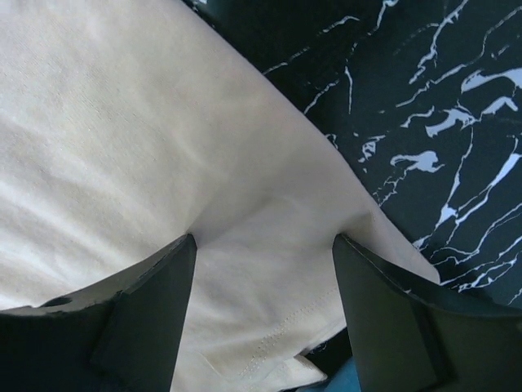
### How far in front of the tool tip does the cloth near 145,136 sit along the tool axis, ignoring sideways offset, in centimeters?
About 1.4 cm, forward only.

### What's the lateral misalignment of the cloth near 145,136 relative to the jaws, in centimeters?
Around 4.3 cm to the left.

